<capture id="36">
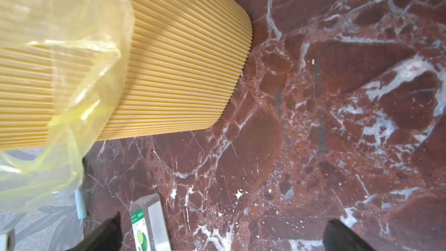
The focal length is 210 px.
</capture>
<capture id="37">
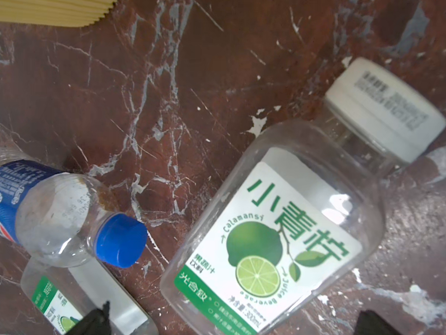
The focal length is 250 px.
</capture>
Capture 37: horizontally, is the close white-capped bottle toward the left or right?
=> Right.
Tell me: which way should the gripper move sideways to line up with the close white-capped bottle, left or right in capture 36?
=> Left.
